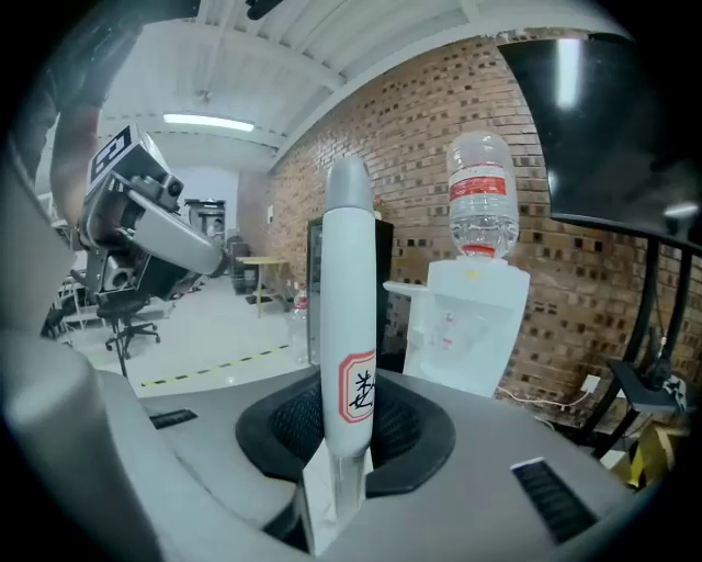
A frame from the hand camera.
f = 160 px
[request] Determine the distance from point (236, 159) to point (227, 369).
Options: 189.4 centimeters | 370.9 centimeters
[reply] 370.9 centimeters
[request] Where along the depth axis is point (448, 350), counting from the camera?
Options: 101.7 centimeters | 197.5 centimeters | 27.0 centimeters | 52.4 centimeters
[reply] 52.4 centimeters
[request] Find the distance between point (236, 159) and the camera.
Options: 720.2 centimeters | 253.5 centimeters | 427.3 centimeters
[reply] 253.5 centimeters
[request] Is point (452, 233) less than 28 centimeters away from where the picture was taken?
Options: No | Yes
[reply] No
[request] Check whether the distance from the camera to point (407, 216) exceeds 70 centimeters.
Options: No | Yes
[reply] Yes
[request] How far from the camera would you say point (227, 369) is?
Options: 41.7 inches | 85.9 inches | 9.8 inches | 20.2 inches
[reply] 41.7 inches
